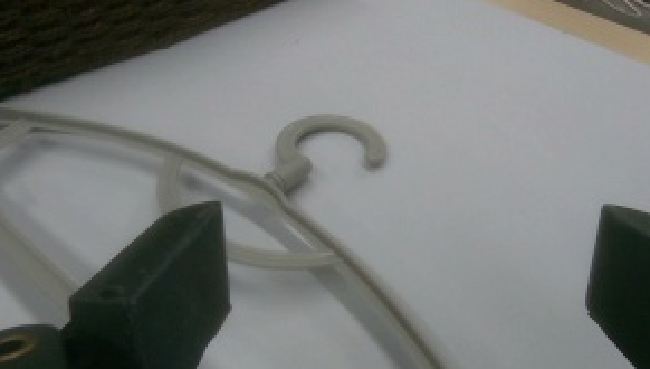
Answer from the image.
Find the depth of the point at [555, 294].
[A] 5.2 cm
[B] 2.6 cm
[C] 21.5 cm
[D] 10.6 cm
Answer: [C] 21.5 cm
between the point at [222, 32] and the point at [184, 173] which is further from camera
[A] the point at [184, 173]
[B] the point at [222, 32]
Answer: [B] the point at [222, 32]
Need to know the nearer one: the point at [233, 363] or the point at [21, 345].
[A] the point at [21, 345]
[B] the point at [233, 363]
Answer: [A] the point at [21, 345]
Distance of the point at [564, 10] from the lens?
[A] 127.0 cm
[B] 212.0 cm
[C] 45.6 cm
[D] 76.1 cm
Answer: [C] 45.6 cm
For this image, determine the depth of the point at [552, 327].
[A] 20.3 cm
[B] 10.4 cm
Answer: [A] 20.3 cm
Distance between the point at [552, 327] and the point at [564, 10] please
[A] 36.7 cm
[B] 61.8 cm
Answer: [A] 36.7 cm
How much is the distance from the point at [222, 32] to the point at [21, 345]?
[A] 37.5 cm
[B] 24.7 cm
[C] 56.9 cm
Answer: [A] 37.5 cm
